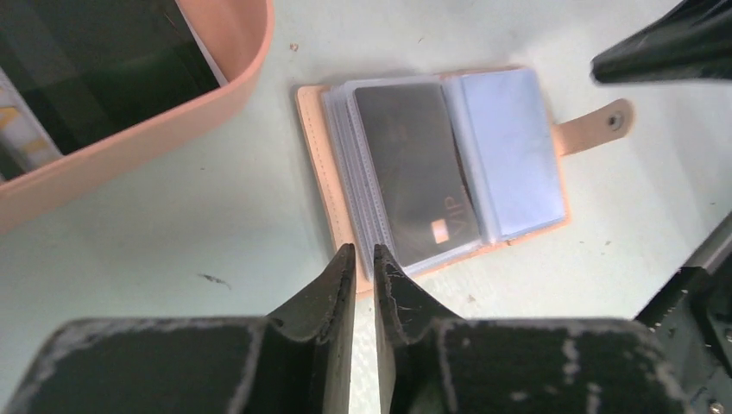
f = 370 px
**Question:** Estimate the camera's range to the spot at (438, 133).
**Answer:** roughly 190 millimeters

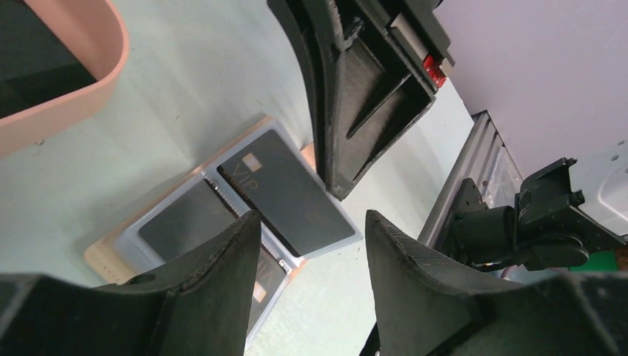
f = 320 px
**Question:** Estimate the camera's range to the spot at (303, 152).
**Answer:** roughly 271 millimeters

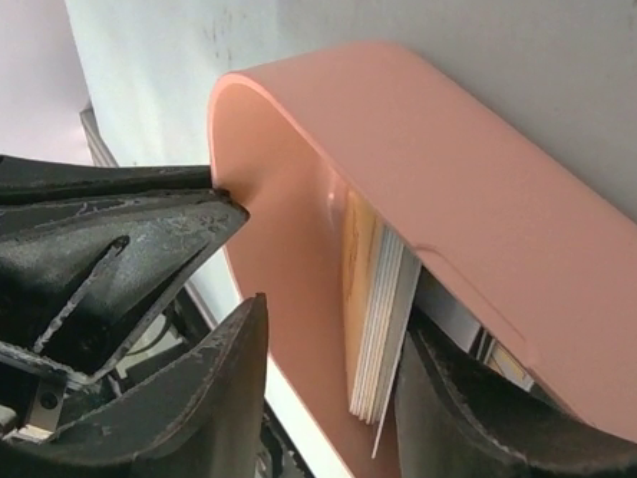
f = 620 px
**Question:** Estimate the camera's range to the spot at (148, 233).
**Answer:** roughly 183 millimeters

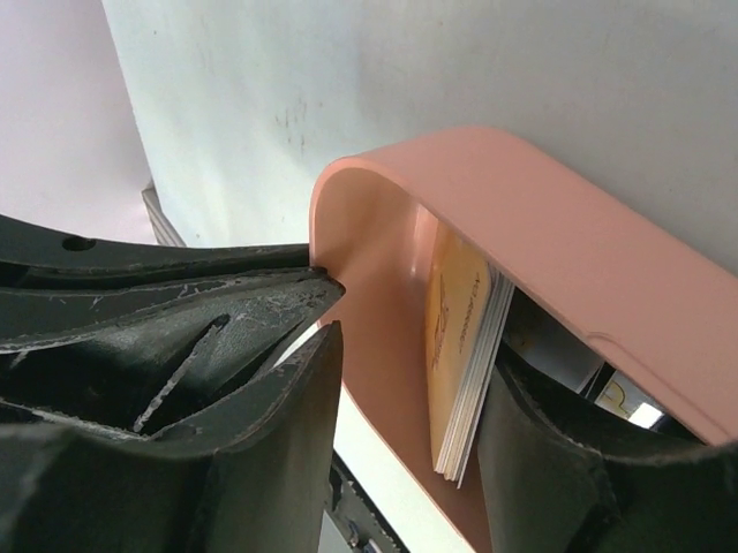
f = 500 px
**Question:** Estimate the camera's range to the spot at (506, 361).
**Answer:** roughly 109 millimeters

